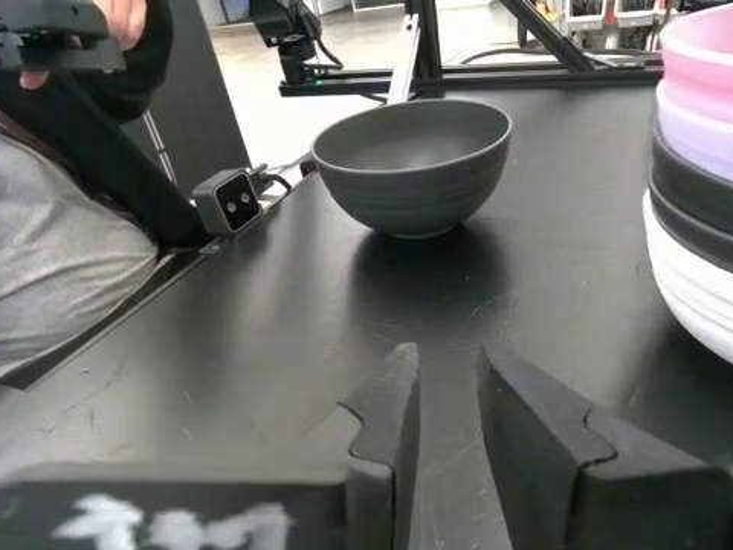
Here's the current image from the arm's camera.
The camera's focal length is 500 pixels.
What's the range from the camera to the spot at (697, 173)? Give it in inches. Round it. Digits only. 7
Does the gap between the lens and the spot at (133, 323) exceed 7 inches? Yes.
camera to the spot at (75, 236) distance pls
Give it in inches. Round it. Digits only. 20
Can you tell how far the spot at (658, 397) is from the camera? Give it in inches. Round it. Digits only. 9
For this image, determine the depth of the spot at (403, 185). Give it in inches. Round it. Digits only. 12
